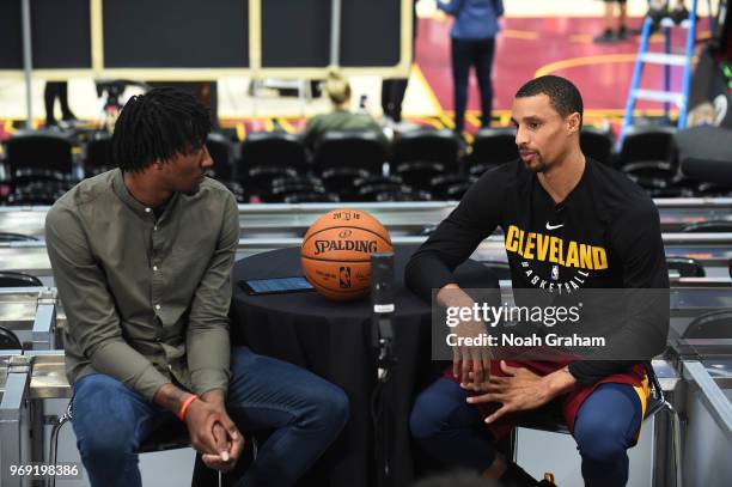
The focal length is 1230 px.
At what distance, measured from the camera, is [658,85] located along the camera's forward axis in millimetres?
13914

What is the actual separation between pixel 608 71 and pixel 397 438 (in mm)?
12081

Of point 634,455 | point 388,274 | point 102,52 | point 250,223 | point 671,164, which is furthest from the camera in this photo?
point 102,52

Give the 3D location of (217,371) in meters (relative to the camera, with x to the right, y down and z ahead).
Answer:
(-0.40, 0.34, 3.29)

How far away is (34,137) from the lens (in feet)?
25.1

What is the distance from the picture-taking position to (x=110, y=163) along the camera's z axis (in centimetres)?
744

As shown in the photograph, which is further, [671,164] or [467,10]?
[467,10]

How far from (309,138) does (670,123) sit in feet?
14.1

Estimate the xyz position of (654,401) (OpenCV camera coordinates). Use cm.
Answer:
(81, 44, 344)

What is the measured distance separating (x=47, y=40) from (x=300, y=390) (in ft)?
22.3

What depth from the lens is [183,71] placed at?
9.48 m

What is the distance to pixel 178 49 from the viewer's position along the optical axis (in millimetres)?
9500

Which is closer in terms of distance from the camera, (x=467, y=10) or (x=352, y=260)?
(x=352, y=260)

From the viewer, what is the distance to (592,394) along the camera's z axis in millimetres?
3230

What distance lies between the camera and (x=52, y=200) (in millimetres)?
6348

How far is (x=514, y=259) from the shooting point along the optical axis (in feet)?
11.5

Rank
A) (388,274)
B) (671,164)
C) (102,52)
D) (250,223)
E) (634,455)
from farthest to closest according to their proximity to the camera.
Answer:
1. (102,52)
2. (671,164)
3. (250,223)
4. (634,455)
5. (388,274)

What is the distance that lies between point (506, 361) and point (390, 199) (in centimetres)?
320

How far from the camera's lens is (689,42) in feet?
33.3

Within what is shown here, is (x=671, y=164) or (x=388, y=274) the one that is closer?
(x=388, y=274)

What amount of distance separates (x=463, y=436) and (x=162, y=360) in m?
0.85

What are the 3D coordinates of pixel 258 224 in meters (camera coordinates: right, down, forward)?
(-0.48, -0.09, 5.58)

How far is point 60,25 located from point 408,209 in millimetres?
4652
